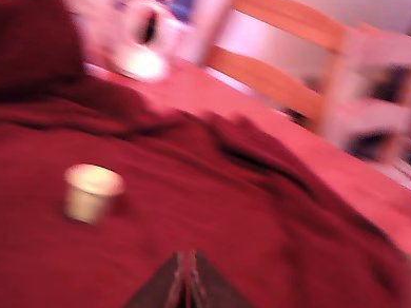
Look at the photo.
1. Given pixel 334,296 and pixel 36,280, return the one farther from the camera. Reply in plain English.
My answer is pixel 334,296.
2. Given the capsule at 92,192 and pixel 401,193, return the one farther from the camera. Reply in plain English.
My answer is pixel 401,193.
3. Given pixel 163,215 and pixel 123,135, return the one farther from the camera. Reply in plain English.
My answer is pixel 123,135.
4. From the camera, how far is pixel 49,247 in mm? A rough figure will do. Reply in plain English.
I'd estimate 356 mm.
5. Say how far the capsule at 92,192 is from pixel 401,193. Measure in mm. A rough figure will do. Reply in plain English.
It comes to 460 mm.
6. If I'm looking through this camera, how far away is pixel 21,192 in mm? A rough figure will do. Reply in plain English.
I'd say 402 mm.
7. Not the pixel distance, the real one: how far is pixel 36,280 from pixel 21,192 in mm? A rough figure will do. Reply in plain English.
Close to 103 mm.
